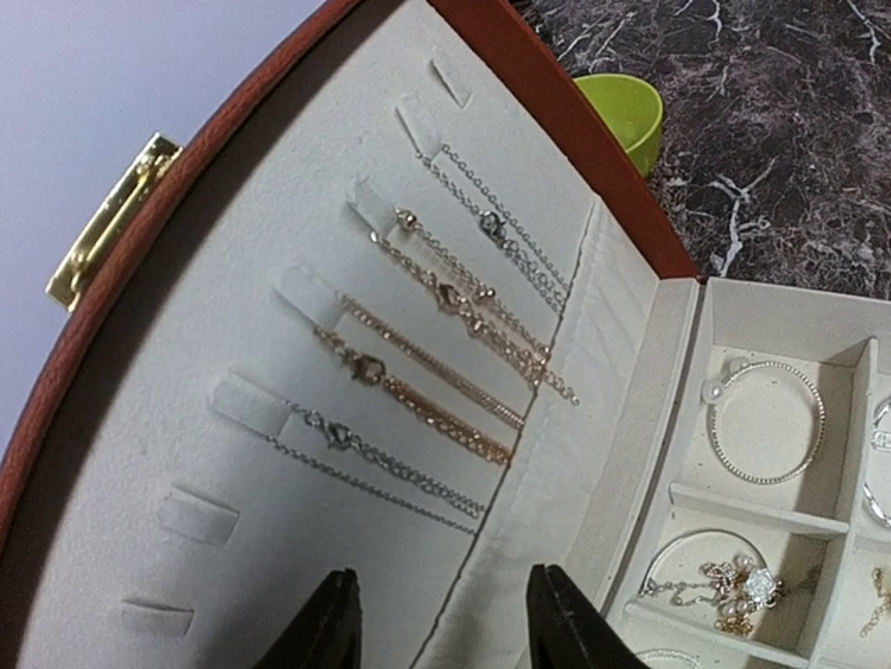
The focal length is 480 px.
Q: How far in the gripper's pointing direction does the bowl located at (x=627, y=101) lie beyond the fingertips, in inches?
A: 11.1 inches
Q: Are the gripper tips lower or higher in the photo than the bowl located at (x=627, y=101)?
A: lower
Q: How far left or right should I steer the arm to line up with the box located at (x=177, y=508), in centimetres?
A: left 5.3 centimetres
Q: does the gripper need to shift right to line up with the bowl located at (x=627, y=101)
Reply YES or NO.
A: YES
